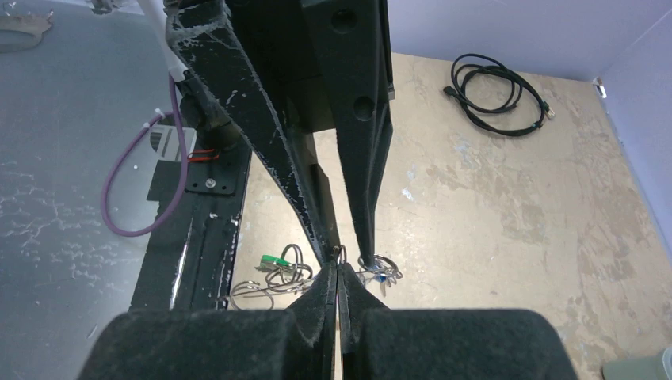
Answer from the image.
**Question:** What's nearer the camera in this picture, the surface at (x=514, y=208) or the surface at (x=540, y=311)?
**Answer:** surface at (x=540, y=311)

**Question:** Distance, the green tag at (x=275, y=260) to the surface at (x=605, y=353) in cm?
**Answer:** 48.2

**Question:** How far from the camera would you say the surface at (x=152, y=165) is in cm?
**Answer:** 49.6

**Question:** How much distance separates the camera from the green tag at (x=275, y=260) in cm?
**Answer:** 45.9

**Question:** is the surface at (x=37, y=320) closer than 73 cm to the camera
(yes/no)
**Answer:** yes

